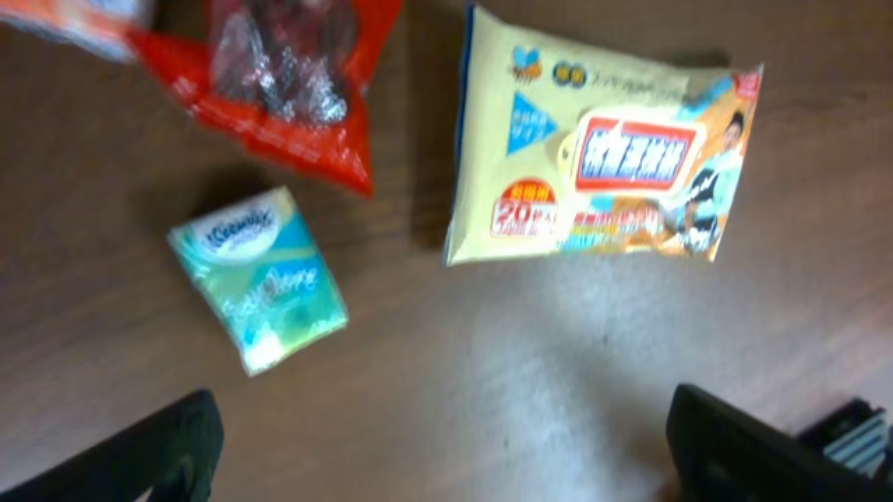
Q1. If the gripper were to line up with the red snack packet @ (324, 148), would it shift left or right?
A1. Left

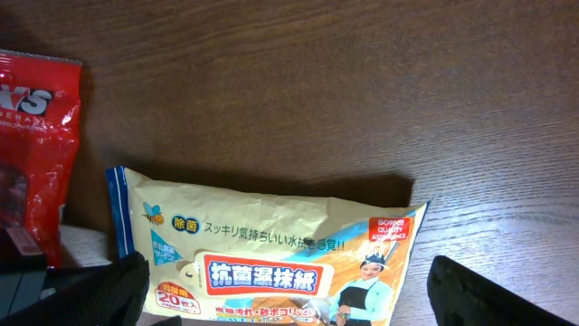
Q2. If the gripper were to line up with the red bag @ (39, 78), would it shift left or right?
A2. Left

